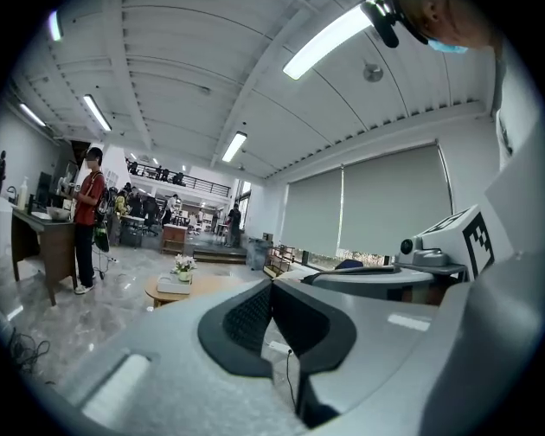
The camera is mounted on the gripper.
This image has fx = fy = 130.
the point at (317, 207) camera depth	2.8 meters
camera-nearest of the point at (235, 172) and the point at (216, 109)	the point at (216, 109)
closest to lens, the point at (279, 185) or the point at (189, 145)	the point at (189, 145)
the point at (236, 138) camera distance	2.0 meters
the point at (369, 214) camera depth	1.9 meters
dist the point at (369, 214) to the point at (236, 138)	2.6 meters
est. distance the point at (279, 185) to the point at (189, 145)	2.8 meters
